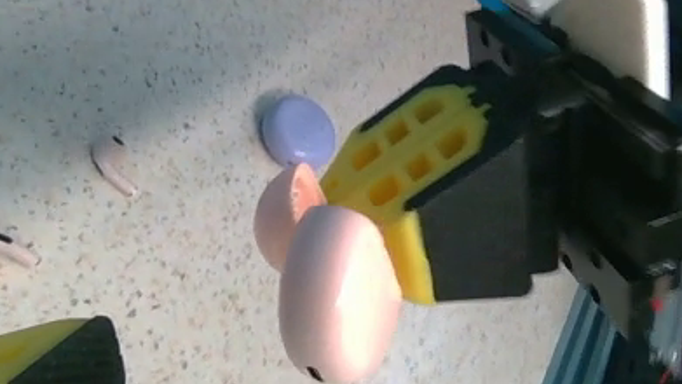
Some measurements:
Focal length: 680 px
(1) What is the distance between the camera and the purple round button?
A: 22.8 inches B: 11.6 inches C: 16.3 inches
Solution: C
